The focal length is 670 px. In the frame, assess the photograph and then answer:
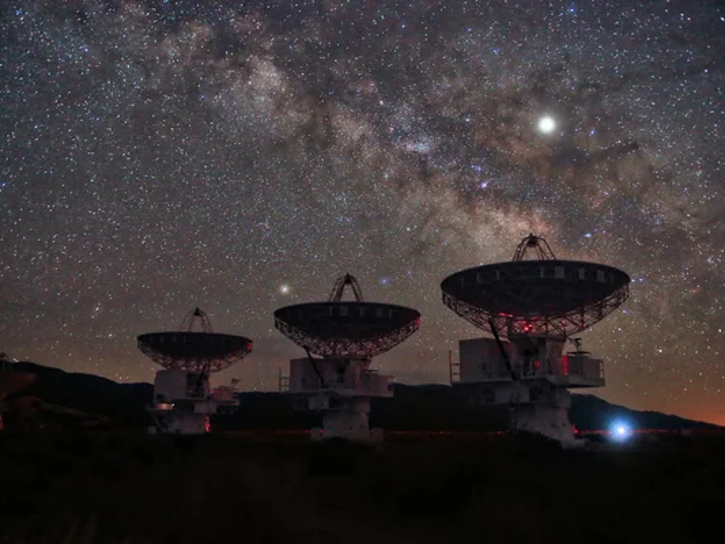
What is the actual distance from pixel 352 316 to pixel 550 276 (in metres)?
14.1

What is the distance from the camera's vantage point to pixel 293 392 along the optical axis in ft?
149

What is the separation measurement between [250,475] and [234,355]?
4358 cm

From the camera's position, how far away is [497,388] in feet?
120

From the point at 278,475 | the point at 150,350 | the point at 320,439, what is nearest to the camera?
the point at 278,475

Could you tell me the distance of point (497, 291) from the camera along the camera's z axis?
111ft

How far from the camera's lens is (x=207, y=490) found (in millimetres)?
13054

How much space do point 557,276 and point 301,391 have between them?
2037cm

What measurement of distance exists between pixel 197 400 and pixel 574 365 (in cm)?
3350

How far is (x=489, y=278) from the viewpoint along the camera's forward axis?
33406 mm

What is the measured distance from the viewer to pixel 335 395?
44.6m

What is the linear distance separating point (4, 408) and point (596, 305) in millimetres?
39328

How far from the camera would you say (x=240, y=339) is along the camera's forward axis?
2192 inches

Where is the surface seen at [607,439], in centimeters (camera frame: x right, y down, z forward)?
(1711, 1175, 4672)

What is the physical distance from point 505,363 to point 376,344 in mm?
11307

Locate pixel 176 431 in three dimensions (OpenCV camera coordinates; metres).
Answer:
(-15.80, 13.56, 56.86)

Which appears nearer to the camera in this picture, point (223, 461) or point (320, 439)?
point (223, 461)

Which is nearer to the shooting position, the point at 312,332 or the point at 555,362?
the point at 555,362

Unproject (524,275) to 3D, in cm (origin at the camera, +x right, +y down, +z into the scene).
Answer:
(790, 17, 3265)

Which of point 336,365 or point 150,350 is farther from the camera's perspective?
point 150,350

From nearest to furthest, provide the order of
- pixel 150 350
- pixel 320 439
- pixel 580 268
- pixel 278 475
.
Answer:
pixel 278 475, pixel 580 268, pixel 320 439, pixel 150 350

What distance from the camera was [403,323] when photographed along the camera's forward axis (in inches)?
1734

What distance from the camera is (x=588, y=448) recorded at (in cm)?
3500
